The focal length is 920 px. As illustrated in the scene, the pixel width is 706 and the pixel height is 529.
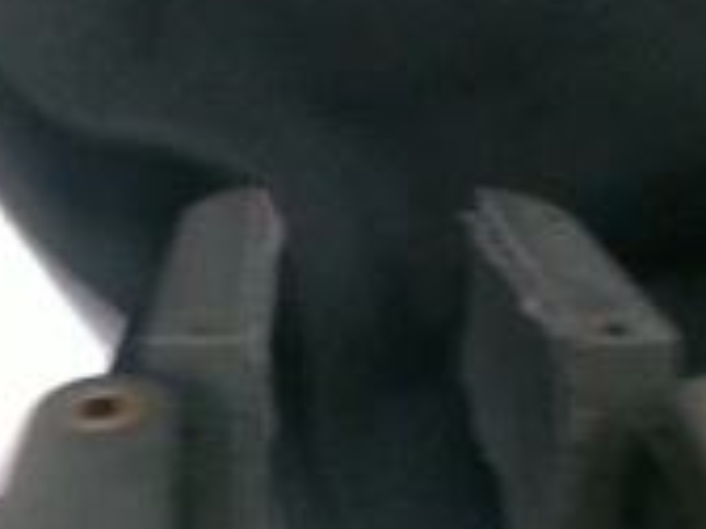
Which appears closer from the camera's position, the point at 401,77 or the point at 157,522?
the point at 157,522

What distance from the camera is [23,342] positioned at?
0.422 ft

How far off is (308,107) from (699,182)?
5.8cm

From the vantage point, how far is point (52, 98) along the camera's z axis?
0.448ft

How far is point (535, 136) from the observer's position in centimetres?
13.9

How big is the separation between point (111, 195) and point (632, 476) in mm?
86

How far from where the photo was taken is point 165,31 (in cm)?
14.5

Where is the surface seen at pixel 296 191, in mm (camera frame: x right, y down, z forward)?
(-8, -11, 131)

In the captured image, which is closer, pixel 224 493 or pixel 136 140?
pixel 224 493

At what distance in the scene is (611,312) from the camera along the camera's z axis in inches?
3.11

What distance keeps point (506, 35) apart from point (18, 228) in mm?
80

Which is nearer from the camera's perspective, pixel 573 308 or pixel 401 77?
pixel 573 308

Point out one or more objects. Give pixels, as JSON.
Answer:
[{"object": "cloth", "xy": [367, 333]}]

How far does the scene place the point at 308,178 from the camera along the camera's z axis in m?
0.13

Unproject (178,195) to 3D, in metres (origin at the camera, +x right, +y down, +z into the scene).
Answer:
(-0.026, -0.010, 0.132)

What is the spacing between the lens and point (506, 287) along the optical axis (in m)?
0.09

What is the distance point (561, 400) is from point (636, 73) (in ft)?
0.24

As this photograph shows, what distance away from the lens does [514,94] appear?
0.457ft
